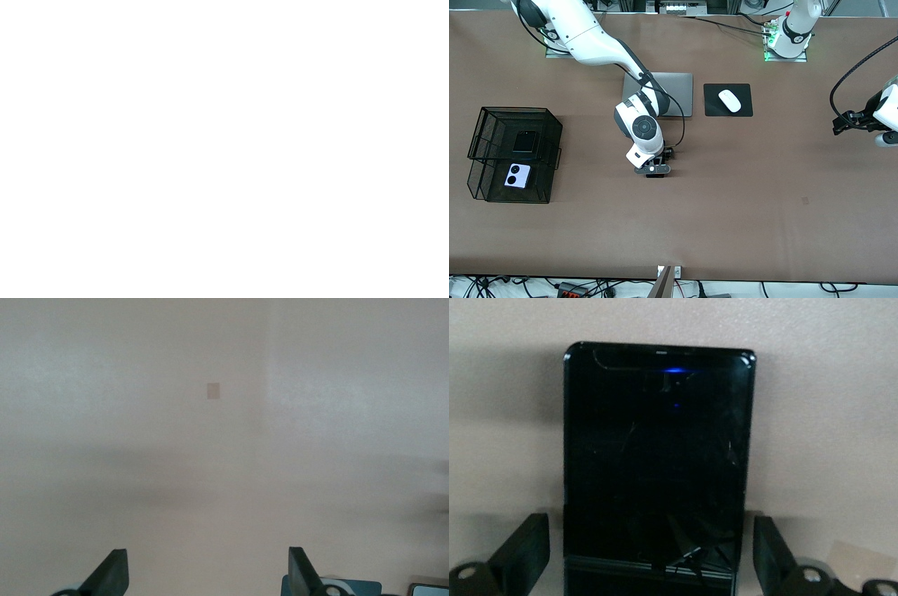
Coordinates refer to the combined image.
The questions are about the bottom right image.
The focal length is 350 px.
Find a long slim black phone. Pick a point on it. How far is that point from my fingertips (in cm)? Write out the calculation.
Where the fingertips would meet: at (654, 522), depth ~ 16.4 cm
Long slim black phone: at (657, 440), depth ~ 12.7 cm
Forward = object depth - fingertip depth = 12.7 - 16.4 = -3.7 cm
Right of the fingertips ~ 0.4 cm
Down from the fingertips ~ -4.4 cm
Distance = sqrt(forward**2 + right**2 + down**2) = sqrt((-3.7)**2 + 0.4**2 + (-4.4)**2) = 5.8 cm
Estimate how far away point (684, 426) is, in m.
0.126
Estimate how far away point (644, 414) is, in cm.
12.6
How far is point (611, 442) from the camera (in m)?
0.128
